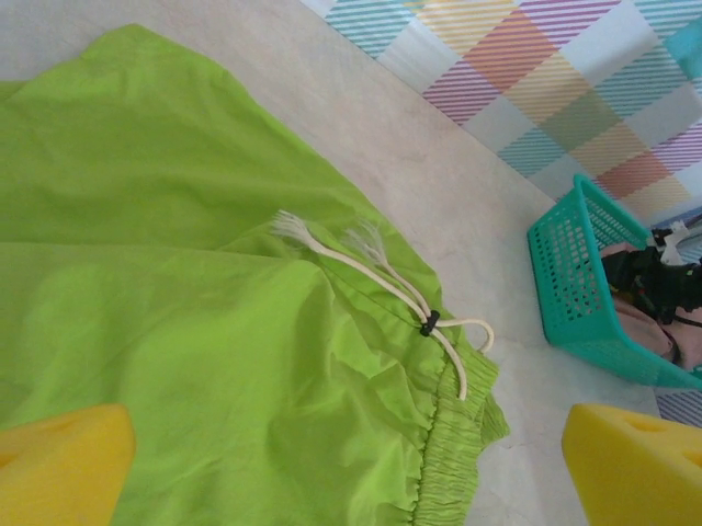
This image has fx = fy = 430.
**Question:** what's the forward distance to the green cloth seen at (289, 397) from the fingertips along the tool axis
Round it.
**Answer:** Approx. 14 cm.

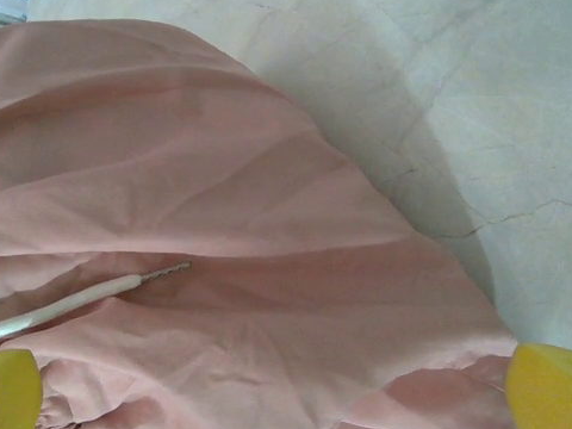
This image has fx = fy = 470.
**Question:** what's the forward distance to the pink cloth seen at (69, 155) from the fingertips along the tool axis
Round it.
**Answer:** Approx. 10 cm.

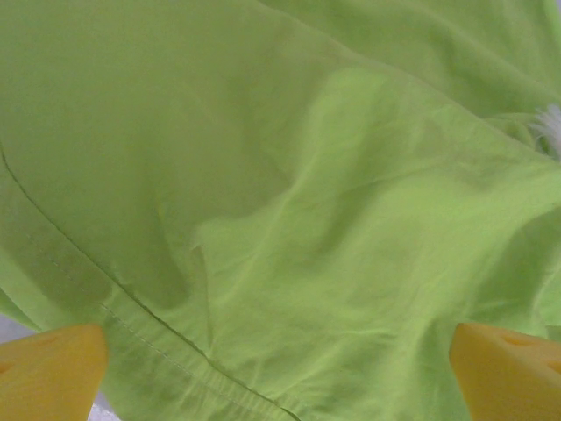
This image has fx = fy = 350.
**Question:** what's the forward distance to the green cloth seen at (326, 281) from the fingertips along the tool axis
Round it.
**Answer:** Approx. 6 cm.

